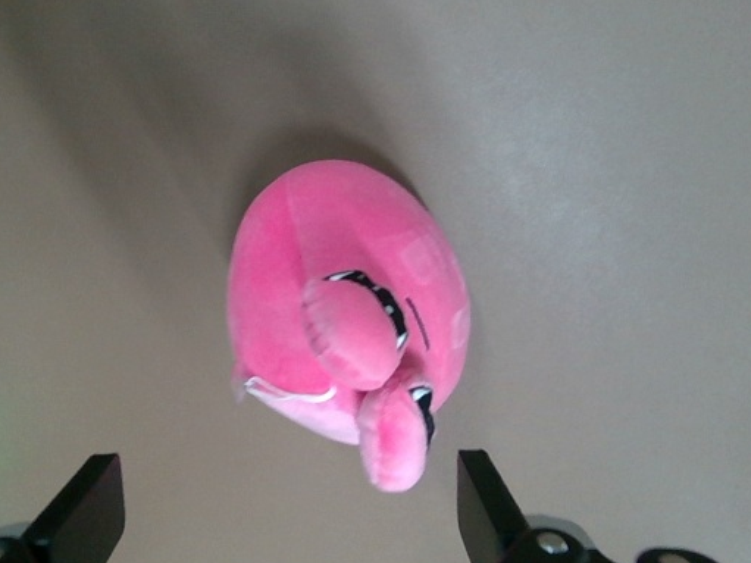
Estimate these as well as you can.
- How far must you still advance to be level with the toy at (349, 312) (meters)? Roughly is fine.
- approx. 0.09 m
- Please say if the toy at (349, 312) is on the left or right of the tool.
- right
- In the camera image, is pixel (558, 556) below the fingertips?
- yes
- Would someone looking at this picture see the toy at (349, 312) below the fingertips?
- no
